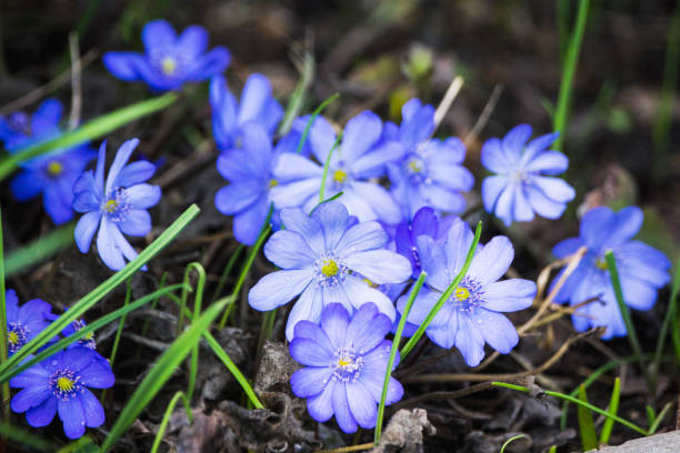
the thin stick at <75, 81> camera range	22.5 cm.
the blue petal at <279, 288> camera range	16.7 cm.
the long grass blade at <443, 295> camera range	16.2 cm.
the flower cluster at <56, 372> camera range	16.7 cm.
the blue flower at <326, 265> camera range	17.0 cm.
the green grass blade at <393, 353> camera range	15.9 cm.
